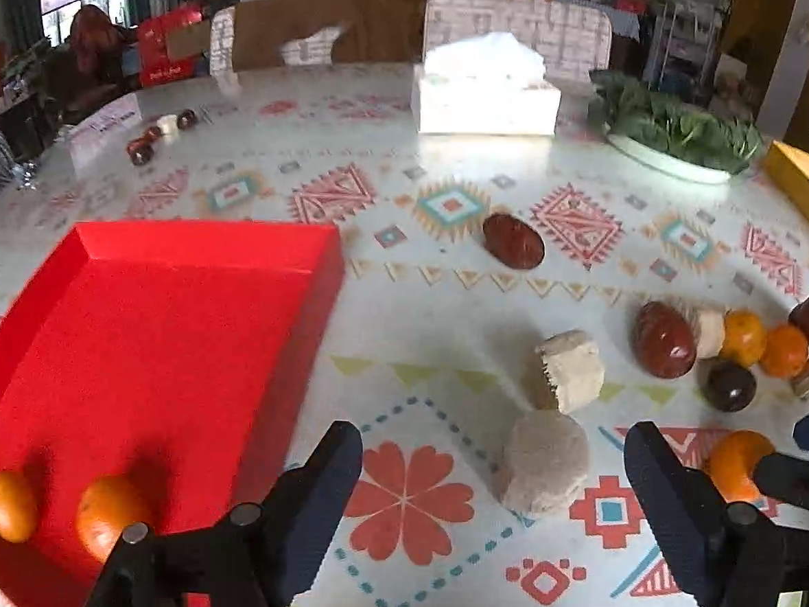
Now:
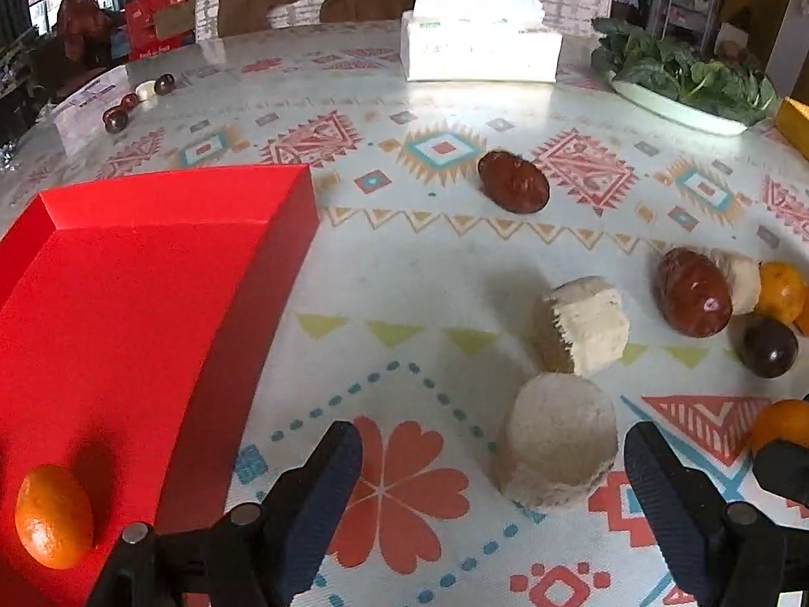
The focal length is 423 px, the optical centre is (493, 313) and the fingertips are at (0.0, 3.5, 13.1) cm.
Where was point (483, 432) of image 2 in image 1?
[485, 455]
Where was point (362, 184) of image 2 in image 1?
[381, 239]
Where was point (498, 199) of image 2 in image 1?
[500, 256]
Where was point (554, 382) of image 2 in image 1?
[541, 416]
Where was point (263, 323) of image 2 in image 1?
[302, 364]
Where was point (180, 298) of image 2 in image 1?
[224, 337]
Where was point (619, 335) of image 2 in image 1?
[597, 379]
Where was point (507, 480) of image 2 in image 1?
[504, 493]
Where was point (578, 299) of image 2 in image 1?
[562, 350]
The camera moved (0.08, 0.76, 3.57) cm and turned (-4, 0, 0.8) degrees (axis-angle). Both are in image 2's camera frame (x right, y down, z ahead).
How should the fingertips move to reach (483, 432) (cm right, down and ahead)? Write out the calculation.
In image 1: (485, 455)
Lens distortion: small
Without the rotation = (485, 455) rotated by (4, 0, -0.8) degrees = (487, 423)
Parallax in y = 423 - 432 = -9 px, too small to triangulate
Estimated depth ≈ 13.7 cm
Right of the camera = (x - centre x) · depth / focal length = (483 - 493) · 13.7 / 423 = -0.3 cm
Down from the camera = (y - centre y) · depth / focal length = (432 - 313) · 13.7 / 423 = 3.9 cm
From the fingertips = (right, down, depth) - fingertips = (-0.3, 3.9, 13.7) - (0.0, 3.5, 13.1) = (-0.3, 0.4, 0.6) cm
Between the fingers? maybe
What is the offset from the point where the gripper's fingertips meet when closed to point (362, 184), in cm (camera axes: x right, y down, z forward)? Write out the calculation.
In image 1: (381, 239)
Lens distortion: too large to triangulate
Estimated depth ≈ 21.9 cm
Right of the camera ≈ -7.3 cm
Down from the camera ≈ -7.2 cm
From the fingertips = (right, down, depth) - fingertips = (-7.3, -7.2, 21.9) - (0.0, 3.5, 13.1) = (-7.3, -10.7, 8.8) cm
Between the fingers? no
